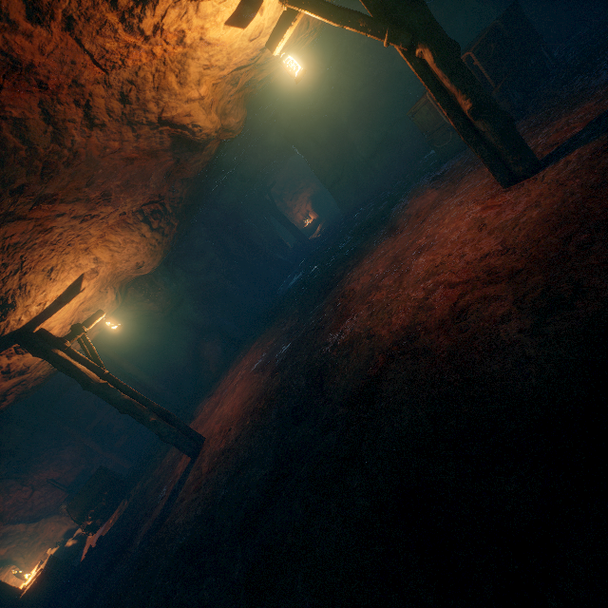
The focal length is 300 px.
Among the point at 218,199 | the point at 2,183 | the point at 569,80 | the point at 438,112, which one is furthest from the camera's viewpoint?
the point at 218,199

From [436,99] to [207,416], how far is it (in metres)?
9.43

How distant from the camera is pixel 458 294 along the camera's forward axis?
3916 mm

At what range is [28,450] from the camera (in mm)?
12391

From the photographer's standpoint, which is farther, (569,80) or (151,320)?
(151,320)

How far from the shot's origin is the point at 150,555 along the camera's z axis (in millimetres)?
5379

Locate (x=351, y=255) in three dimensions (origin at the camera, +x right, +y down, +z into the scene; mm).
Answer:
(1418, -1475, 9164)

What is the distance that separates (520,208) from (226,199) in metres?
13.1

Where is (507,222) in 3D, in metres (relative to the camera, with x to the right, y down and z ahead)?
(2.77, -1.10, 4.13)

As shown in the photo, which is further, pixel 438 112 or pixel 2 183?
pixel 438 112

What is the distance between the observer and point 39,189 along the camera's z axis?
4.87 meters

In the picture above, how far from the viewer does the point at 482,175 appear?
19.6ft

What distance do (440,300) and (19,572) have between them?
1360 centimetres

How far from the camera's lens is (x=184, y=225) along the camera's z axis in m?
10.9

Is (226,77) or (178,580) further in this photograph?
(226,77)

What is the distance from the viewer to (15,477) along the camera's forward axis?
1166cm

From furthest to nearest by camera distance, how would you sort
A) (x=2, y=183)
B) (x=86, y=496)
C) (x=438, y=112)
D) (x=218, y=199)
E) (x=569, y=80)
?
(x=218, y=199) → (x=86, y=496) → (x=438, y=112) → (x=569, y=80) → (x=2, y=183)

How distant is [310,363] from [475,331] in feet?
10.7

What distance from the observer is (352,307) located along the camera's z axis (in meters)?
6.23

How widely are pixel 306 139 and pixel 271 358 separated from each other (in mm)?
9408

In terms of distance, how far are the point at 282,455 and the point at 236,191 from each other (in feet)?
42.6

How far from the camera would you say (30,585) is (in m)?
7.93

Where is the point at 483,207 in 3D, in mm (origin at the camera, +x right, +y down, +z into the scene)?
(2858, -1539, 4852)
